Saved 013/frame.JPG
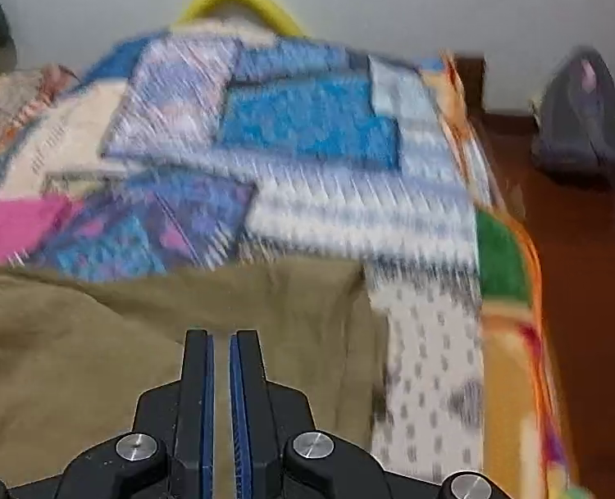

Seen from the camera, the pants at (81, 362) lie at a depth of 11.3 in.
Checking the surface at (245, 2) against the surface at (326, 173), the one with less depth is the surface at (326, 173).
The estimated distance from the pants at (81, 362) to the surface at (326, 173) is 12.7 in.
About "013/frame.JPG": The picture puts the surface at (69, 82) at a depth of 42.3 in.
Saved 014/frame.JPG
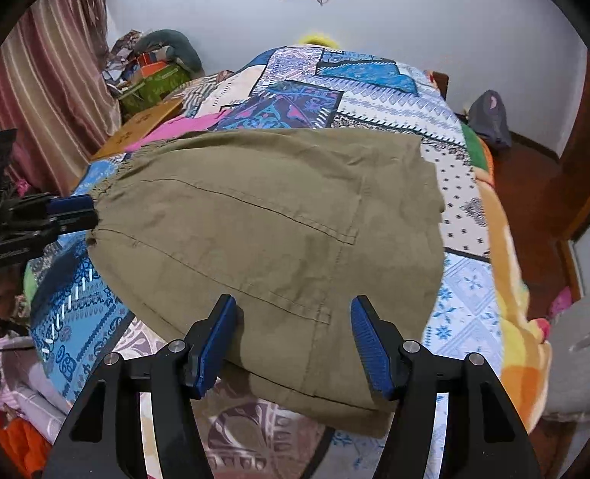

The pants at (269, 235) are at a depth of 5.8 in.
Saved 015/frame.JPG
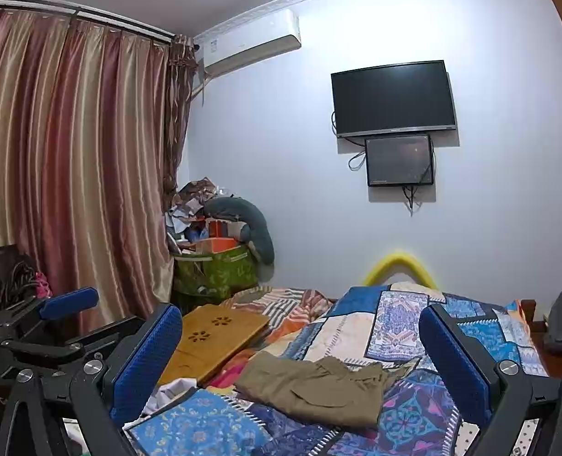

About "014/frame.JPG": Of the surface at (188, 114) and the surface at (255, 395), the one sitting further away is the surface at (188, 114).
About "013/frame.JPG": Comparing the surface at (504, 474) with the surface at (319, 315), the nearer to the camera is the surface at (504, 474).
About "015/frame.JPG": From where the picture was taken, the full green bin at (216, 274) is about 68.6 in away.
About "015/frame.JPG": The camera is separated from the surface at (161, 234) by 74.9 in.
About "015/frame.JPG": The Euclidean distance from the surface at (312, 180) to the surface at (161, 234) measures 44.3 in.
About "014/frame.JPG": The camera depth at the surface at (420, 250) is 6.6 in.
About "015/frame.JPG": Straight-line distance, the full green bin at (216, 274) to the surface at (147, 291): 20.0 in.
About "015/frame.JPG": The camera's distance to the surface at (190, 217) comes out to 79.2 in.
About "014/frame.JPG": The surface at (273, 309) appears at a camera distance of 4.9 in.
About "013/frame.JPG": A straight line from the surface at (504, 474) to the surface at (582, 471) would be 27.7 in long.
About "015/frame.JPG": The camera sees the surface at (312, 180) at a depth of 72.6 in.
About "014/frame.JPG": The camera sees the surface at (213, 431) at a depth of 3.5 in.
